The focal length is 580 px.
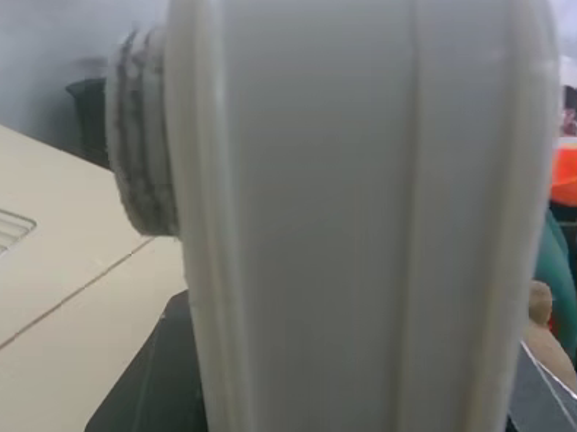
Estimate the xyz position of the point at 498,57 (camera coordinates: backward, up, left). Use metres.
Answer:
(-0.060, 0.016, -0.021)

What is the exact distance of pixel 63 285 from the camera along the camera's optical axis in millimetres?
506

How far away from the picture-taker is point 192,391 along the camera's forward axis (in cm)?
6.3

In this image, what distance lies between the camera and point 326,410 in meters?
0.058

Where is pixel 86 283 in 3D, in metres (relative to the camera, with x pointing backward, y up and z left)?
(-0.521, -0.063, 0.187)

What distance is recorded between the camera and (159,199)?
0.205 feet

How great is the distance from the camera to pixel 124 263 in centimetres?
57.3

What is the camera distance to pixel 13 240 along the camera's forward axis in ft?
1.770

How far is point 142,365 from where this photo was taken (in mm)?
67

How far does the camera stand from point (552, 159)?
6.3 cm

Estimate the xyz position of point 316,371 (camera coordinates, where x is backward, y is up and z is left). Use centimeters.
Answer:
(-5.8, -1.6, -0.3)

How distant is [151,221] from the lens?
6.3cm
